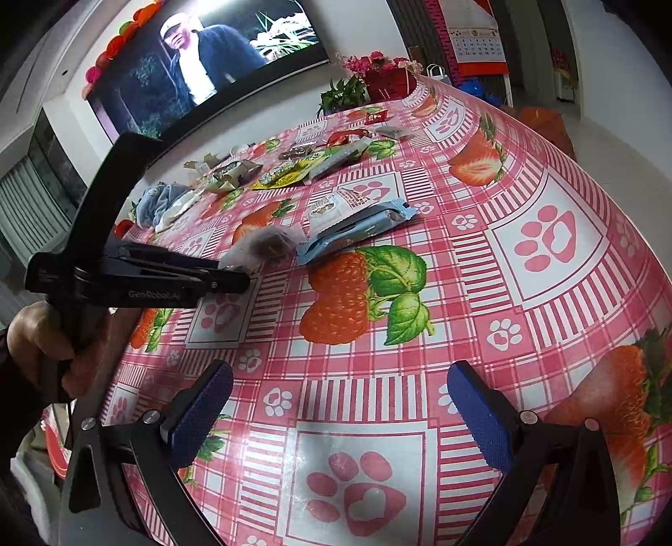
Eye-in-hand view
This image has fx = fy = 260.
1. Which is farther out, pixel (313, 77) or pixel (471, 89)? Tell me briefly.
Of pixel (313, 77) and pixel (471, 89), the one with the larger depth is pixel (313, 77).
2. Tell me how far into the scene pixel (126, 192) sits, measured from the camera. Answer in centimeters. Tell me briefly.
In camera coordinates, pixel (126, 192) has a depth of 10.1 cm.
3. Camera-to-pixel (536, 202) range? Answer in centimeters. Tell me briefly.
The estimated depth of pixel (536, 202) from the camera is 12.9 cm.
